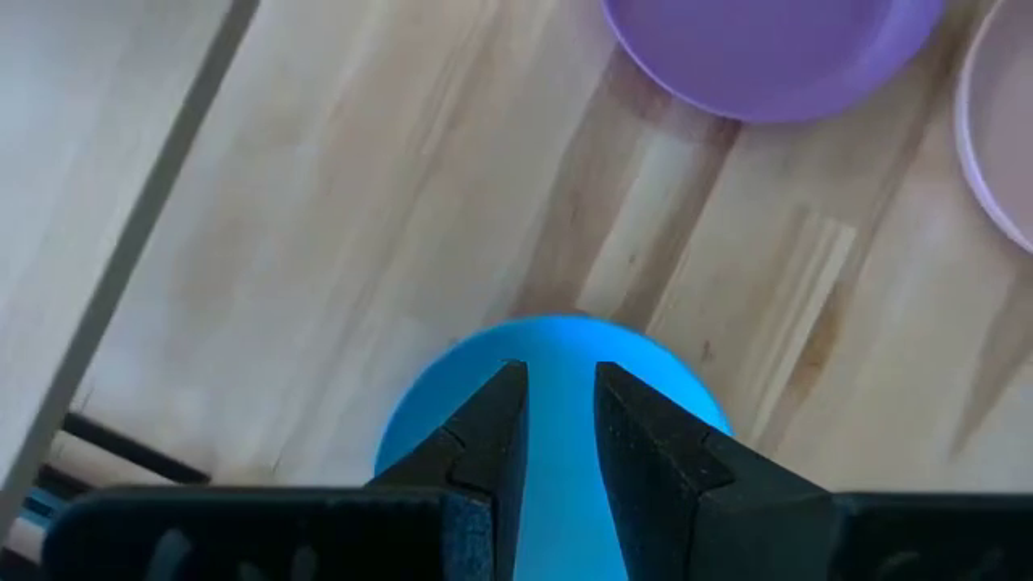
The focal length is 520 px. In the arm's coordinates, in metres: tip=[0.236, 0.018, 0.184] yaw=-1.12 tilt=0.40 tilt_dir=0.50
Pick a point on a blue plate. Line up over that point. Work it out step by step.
Blue plate: at (568, 549)
Spot straight below the gripper: (546, 347)
Error right in the picture ≈ 0.013 m
Error up in the picture ≈ -0.120 m
Picture right, in the arm's axes = (cos(yaw), sin(yaw)) = (cos(-1.12), sin(-1.12)) = (0.436, -0.900)
Picture up, in the arm's axes = (-sin(yaw), cos(yaw)) = (0.900, 0.436)
Move = error right · picture right + error up · picture up = 0.013 · (0.436, -0.900) + (-0.120) · (0.900, 0.436) = (-0.102, -0.064) m
Target = tip + move = (0.236, 0.018) + (-0.102, -0.064) = (0.134, -0.046) m
Distance to move = √((-0.102)² + (-0.064)²) = 0.120 m
Already lined up (within 0.02 m)? 0.120 ≥ 0.02, so no
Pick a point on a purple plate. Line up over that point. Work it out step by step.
Purple plate: at (769, 62)
Spot straight below the gripper: (546, 347)
Error right in the picture ≈ 0.132 m
Error up in the picture ≈ 0.164 m
Picture right, in the arm's axes = (cos(yaw), sin(yaw)) = (cos(-1.12), sin(-1.12)) = (0.436, -0.900)
Picture up, in the arm's axes = (-sin(yaw), cos(yaw)) = (0.900, 0.436)
Move = error right · picture right + error up · picture up = 0.132 · (0.436, -0.900) + 0.164 · (0.900, 0.436) = (0.205, -0.047) m
Target = tip + move = (0.236, 0.018) + (0.205, -0.047) = (0.441, -0.029) m
Distance to move = √(0.205² + (-0.047)²) = 0.210 m
Already lined up (within 0.02 m)? 0.210 ≥ 0.02, so no
